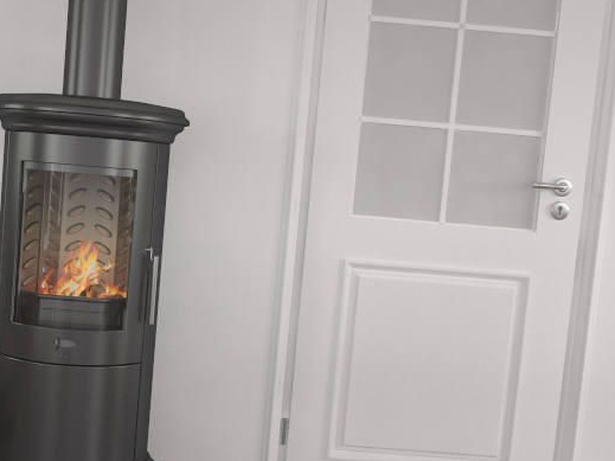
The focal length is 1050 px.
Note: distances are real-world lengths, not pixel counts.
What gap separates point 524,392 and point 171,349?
1.16 meters

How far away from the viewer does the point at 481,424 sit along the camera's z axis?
3.47 metres

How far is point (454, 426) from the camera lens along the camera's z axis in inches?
136

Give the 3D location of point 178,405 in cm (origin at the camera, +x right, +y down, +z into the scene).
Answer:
(-42, 57, 337)

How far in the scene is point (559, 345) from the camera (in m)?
3.48

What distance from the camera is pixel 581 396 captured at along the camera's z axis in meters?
3.48

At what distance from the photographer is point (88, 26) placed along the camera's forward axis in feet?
9.28

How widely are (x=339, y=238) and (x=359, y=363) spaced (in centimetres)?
41

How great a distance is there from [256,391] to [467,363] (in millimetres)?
693

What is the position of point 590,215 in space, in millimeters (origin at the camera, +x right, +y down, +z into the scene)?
(909, -48, 3466)

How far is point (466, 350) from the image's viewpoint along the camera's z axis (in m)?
3.45

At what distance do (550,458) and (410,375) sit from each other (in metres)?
0.55

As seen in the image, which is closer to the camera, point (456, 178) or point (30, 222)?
point (30, 222)

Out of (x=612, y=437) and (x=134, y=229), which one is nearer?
(x=134, y=229)

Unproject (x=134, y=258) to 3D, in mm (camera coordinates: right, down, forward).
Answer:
(-465, 76, 2797)

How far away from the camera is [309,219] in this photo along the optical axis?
3.38 meters

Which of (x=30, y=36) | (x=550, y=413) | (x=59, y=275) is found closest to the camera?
(x=59, y=275)

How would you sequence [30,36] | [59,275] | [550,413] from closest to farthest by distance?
[59,275], [30,36], [550,413]

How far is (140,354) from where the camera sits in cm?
286

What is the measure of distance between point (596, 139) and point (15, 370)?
1964mm

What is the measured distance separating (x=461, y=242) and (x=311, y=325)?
55 cm

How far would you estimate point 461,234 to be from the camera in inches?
135
